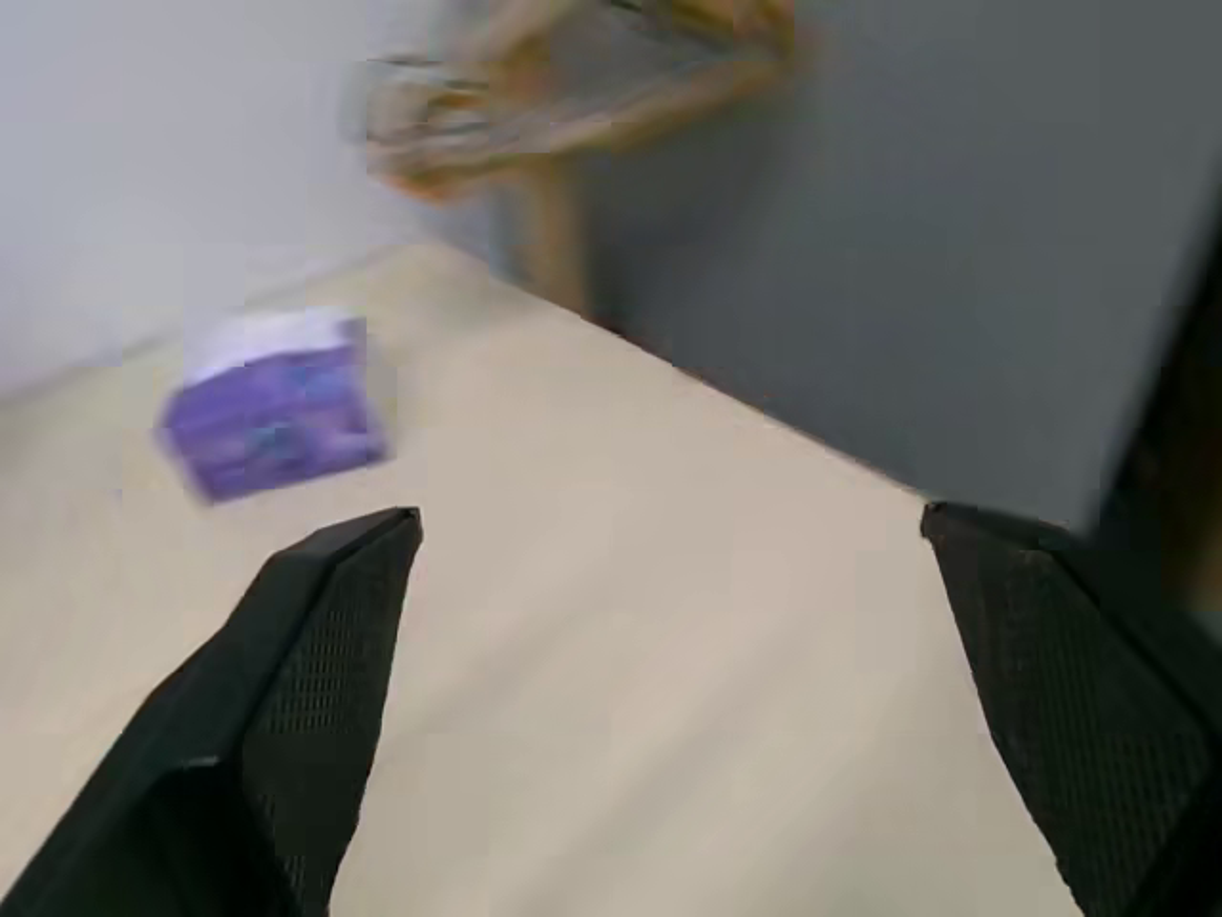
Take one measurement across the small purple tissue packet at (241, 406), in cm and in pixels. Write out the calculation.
True span ~ 12.1 cm
Edge pixels: (160, 426), (366, 377)
Span in pixels = sqrt((366 - 160)**2 + (426 - 377)**2) = 212 px
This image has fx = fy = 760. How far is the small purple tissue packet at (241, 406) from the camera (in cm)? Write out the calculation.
Distance from the camera = focal length * true span / span in pixels = 760 * 12.1 / 212 = 43.4 cm
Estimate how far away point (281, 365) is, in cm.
45.4
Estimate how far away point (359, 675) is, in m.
0.08
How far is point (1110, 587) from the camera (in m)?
0.07
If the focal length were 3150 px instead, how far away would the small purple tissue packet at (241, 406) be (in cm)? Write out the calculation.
Distance from the camera = focal length * true span / span in pixels = 3150 * 12.1 / 212 = 179.8 cm
